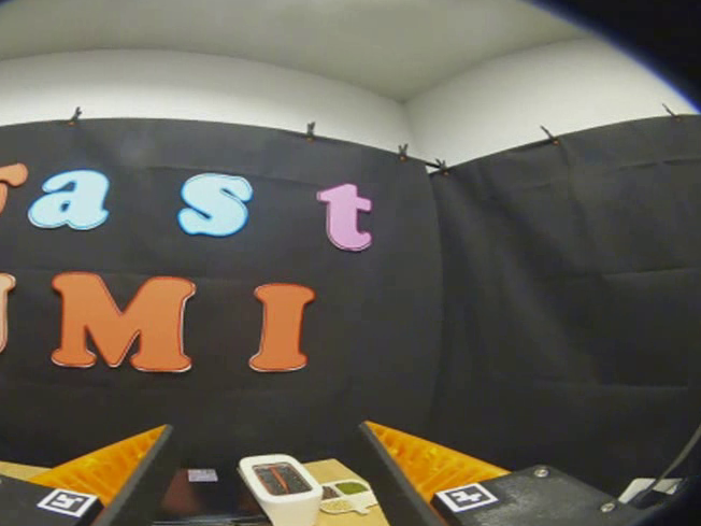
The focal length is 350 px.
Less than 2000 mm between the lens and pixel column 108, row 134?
Yes.
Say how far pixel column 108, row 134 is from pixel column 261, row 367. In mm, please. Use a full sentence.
Taking depth into account, pixel column 108, row 134 and pixel column 261, row 367 are 1007 mm apart.
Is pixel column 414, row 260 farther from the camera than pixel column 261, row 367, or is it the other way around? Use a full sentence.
Of pixel column 414, row 260 and pixel column 261, row 367, the one sitting further away is pixel column 414, row 260.
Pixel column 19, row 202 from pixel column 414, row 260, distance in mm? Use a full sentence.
The direct distance between pixel column 19, row 202 and pixel column 414, row 260 works out to 1392 mm.
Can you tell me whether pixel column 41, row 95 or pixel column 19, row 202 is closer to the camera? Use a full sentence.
Between pixel column 19, row 202 and pixel column 41, row 95, the nearer to the camera turns out to be pixel column 19, row 202.
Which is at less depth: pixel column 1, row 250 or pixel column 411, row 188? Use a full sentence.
Comparing how far pixel column 1, row 250 and pixel column 411, row 188 are from the camera, the nearer is pixel column 1, row 250.
